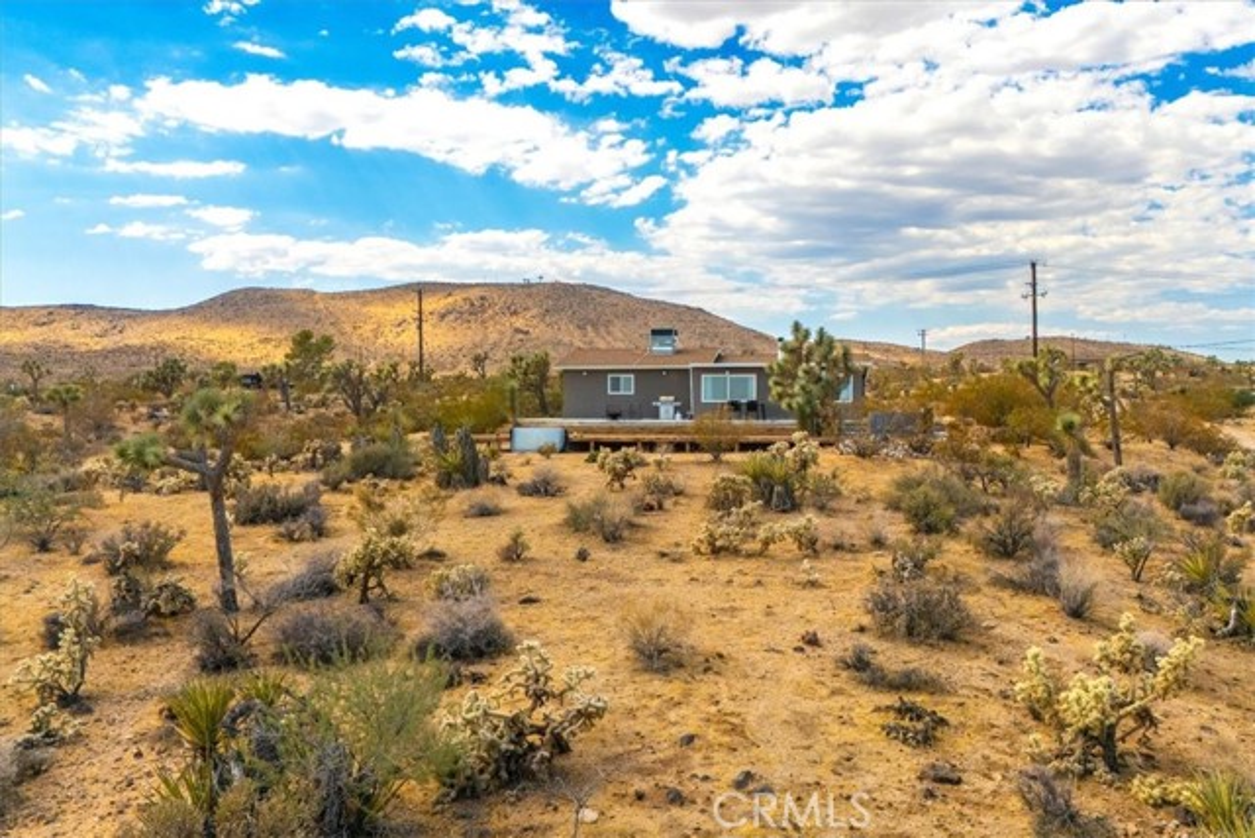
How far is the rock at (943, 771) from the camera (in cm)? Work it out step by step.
Edge pixels: (919, 773), (962, 775)
Real span ~ 35.5 cm
Span in the image = sqrt((962 - 919)**2 + (775 - 773)**2) = 43 px
Focal length ~ 860 px
Distance = focal length * real span / span in the image = 860 * 35.5 / 43 = 710.0 cm
